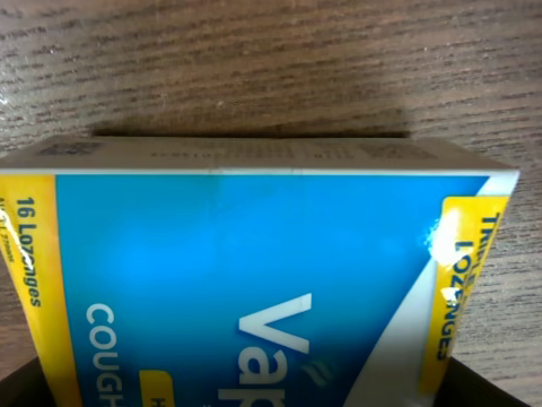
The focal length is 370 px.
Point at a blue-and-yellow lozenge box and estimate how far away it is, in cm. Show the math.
Location: (246, 270)
Edge pixels: (10, 272), (479, 272)
Size in the image = 479 - 10 = 469 px
True size ~ 7.7 cm
Distance from the camera = focal length * true size / size in the image = 370 * 7.7 / 469 = 6.1 cm
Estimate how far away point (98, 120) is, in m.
0.080
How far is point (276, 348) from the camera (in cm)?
6.4
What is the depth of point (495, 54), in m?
0.077
